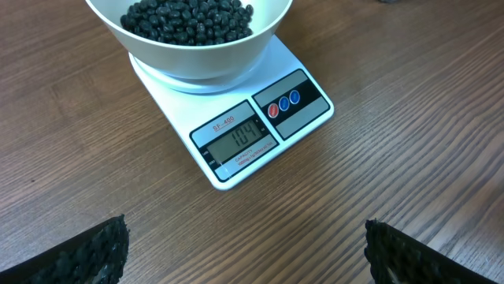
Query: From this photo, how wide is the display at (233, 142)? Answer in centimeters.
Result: 2.0
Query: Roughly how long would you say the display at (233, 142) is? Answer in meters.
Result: 0.050
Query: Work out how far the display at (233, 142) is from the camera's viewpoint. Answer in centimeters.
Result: 24.0
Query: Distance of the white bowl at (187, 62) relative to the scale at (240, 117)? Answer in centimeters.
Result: 7.9
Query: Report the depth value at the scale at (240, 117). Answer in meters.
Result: 0.248
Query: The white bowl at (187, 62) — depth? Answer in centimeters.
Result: 18.6
